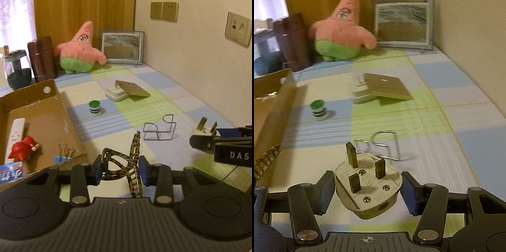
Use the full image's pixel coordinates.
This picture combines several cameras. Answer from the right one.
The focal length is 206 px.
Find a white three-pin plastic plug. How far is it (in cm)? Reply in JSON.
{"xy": [366, 187], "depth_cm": 13.0}
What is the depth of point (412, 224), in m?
0.22
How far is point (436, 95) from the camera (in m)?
0.42
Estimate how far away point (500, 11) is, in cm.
26.8
